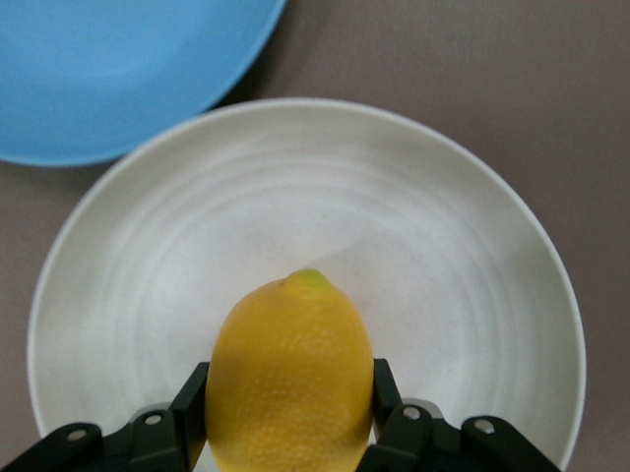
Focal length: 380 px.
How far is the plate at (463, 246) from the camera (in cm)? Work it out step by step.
True span: about 19.5 cm
Edge pixels: (47, 258), (574, 293)
Span in pixels = sqrt((574 - 47)^2 + (293 - 258)^2) = 528 px
Distance from the camera = focal length * true span / span in pixels = 380 * 19.5 / 528 = 14.0 cm
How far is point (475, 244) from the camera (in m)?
0.153
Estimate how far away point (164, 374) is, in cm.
17.3
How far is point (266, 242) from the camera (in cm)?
16.4
